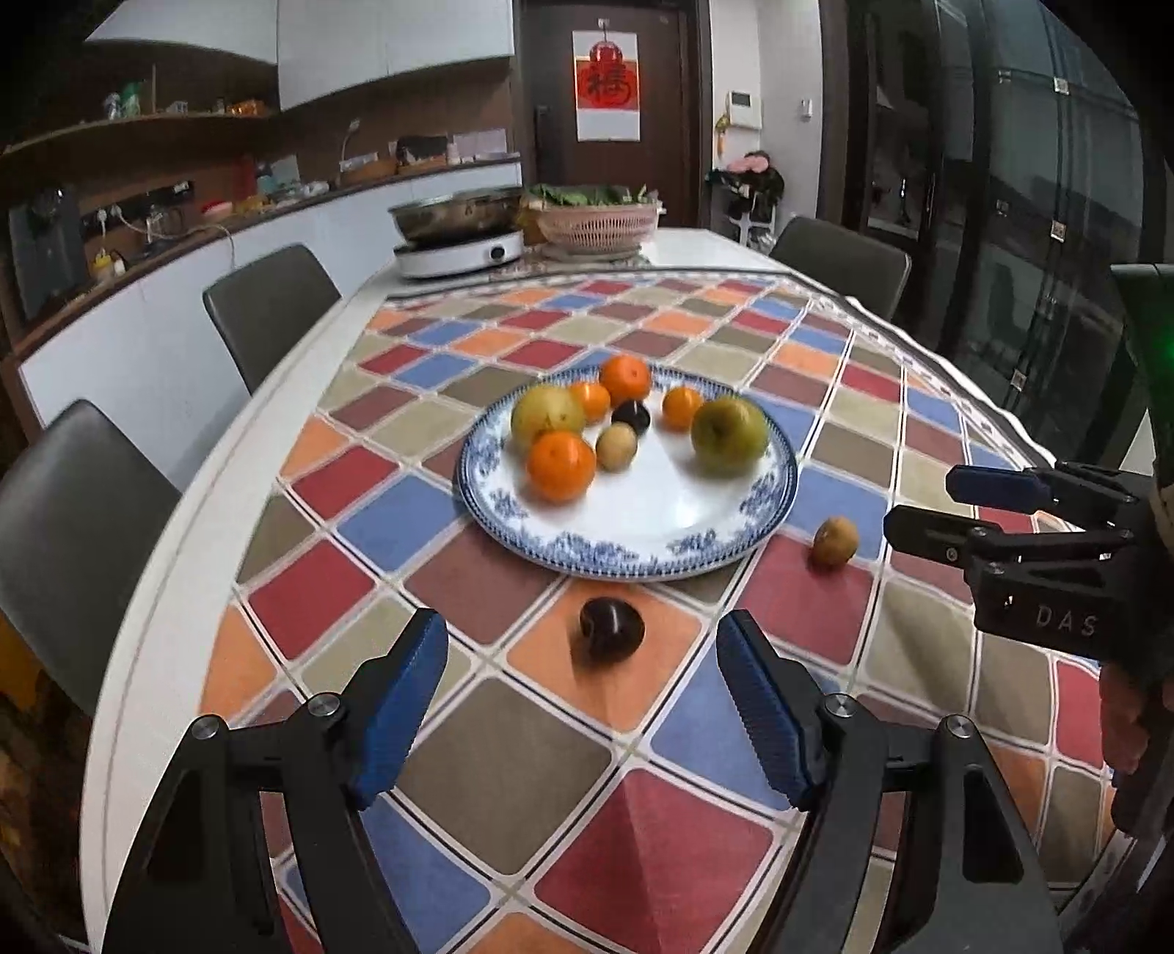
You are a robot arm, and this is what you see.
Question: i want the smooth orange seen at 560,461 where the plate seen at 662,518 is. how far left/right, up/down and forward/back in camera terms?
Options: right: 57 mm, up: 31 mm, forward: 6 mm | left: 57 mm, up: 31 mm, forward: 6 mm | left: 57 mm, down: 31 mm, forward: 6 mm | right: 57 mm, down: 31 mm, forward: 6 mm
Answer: right: 57 mm, down: 31 mm, forward: 6 mm

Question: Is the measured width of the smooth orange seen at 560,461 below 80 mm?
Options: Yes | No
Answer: Yes

